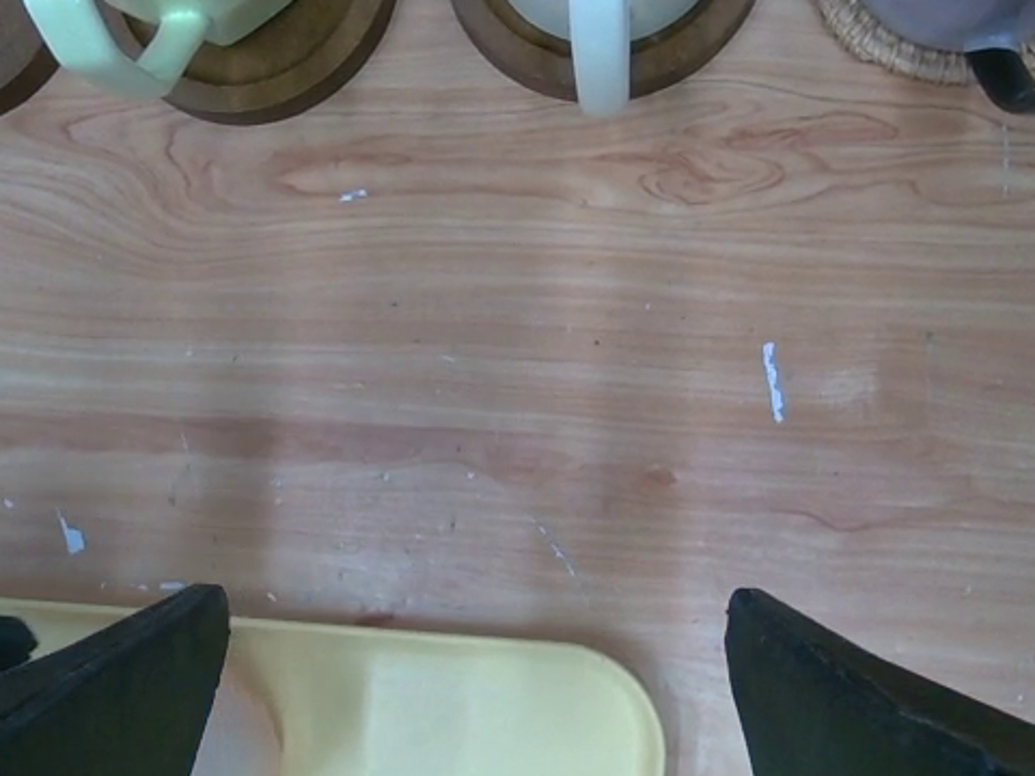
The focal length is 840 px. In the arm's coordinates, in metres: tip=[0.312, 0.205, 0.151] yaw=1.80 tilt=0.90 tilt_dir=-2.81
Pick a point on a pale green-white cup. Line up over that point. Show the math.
Pale green-white cup: at (104, 33)
Spot straight below the gripper: (540, 568)
Gap right in the image ≈ -0.094 m
Gap up in the image ≈ 0.132 m
Image right, in the arm's axes = (cos(yaw), sin(yaw)) = (cos(1.80), sin(1.80)) = (-0.227, 0.974)
Image up, in the arm's axes = (-sin(yaw), cos(yaw)) = (-0.974, -0.227)
Move = gap right × image right + gap up × image up = -0.094 × (-0.227, 0.974) + 0.132 × (-0.974, -0.227) = (-0.107, -0.122) m
New position = tip + move = (0.312, 0.205) + (-0.107, -0.122) = (0.205, 0.083) m
Length of the move = √((-0.107)² + (-0.122)²) = 0.162 m
Lined up already (within 0.02 m)? 0.162 ≥ 0.02, so no
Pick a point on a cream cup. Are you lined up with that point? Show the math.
Cream cup: at (598, 46)
Spot straight below the gripper: (540, 568)
Gap right in the image ≈ 0.022 m
Gap up in the image ≈ 0.133 m
Image right, in the arm's axes = (cos(yaw), sin(yaw)) = (cos(1.80), sin(1.80)) = (-0.227, 0.974)
Image up, in the arm's axes = (-sin(yaw), cos(yaw)) = (-0.974, -0.227)
Move = gap right × image right + gap up × image up = 0.022 × (-0.227, 0.974) + 0.133 × (-0.974, -0.227) = (-0.135, -0.009) m
New position = tip + move = (0.312, 0.205) + (-0.135, -0.009) = (0.177, 0.196) m
Length of the move = √((-0.135)² + (-0.009)²) = 0.135 m
Lined up (within 0.02 m)? 0.135 ≥ 0.02, so no
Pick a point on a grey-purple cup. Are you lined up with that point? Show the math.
Grey-purple cup: at (1033, 33)
Spot straight below the gripper: (540, 568)
Gap right in the image ≈ 0.145 m
Gap up in the image ≈ 0.156 m
Image right, in the arm's axes = (cos(yaw), sin(yaw)) = (cos(1.80), sin(1.80)) = (-0.227, 0.974)
Image up, in the arm's axes = (-sin(yaw), cos(yaw)) = (-0.974, -0.227)
Move = gap right × image right + gap up × image up = 0.145 × (-0.227, 0.974) + 0.156 × (-0.974, -0.227) = (-0.185, 0.106) m
New position = tip + move = (0.312, 0.205) + (-0.185, 0.106) = (0.127, 0.311) m
Length of the move = √((-0.185)² + 0.106²) = 0.213 m
Lined up (within 0.02 m)? 0.213 ≥ 0.02, so no
